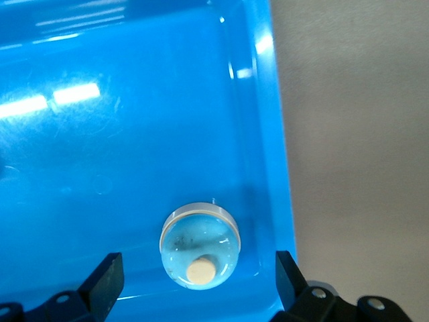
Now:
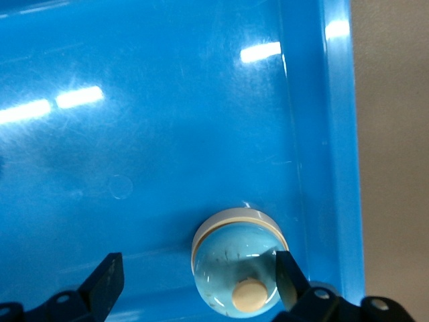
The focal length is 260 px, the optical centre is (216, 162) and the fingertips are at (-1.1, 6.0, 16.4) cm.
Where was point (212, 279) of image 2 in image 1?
[174, 259]
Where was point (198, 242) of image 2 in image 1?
[164, 230]
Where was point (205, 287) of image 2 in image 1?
[169, 265]
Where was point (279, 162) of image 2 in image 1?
[230, 162]
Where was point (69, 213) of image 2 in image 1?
[60, 207]
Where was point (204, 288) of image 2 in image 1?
[168, 266]
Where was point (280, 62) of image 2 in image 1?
[229, 74]
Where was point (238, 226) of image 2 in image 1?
[195, 217]
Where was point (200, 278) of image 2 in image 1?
[166, 258]
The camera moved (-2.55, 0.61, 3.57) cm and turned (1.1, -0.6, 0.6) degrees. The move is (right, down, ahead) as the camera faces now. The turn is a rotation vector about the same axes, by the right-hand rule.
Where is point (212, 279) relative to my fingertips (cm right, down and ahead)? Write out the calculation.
In image 1: (174, 259)
Lens distortion: small
Corrected for the turn = (174, 259) rotated by (-1.1, 0.6, -0.6) degrees = (178, 265)
Shift in x = 178 - 212 = -34 px
Pixels from centre = 178 - 216 = -38 px
Depth = (focal length * move right - pixels from centre * move ahead) / shift = (260 * (-2.55) - (-38) * 3.57) / (-34) = (-663 - (-135.66)) / (-34) = -527.34 / (-34) = 15.5 cm
Right of the camera = (x - centre x) * depth / focal length = (212 - 216) * 15.5 / 260 = -0.2 cm
Down from the camera = (y - centre y) * depth / focal length = (279 - 162) * 15.5 / 260 = 7.0 cm
Offset = (right, down, depth) - fingertips = (-0.2, 7.0, 15.5) - (-1.1, 6.0, 16.4) = (0.9, 1.0, -0.9) cm
If I closed now, would that point be between the fingertips? yes
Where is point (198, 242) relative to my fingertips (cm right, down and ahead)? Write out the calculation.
In image 1: (164, 230)
Lens distortion: small
Corrected for the turn = (164, 230) rotated by (-1.1, 0.6, -0.6) degrees = (167, 236)
Shift in x = 167 - 198 = -31 px
Pixels from centre = 167 - 216 = -49 px
Depth = (focal length * move right - pixels from centre * move ahead) / shift = (260 * (-2.55) - (-49) * 3.57) / (-31) = (-663 - (-174.93)) / (-31) = -488.07 / (-31) = 15.7 cm
Right of the camera = (x - centre x) * depth / focal length = (198 - 216) * 15.7 / 260 = -1.1 cm
Down from the camera = (y - centre y) * depth / focal length = (242 - 162) * 15.7 / 260 = 4.8 cm
Offset = (right, down, depth) - fingertips = (-1.1, 4.8, 15.7) - (-1.1, 6.0, 16.4) = (0.0, -1.2, -0.7) cm
If I closed now, would that point be between the fingertips? maybe
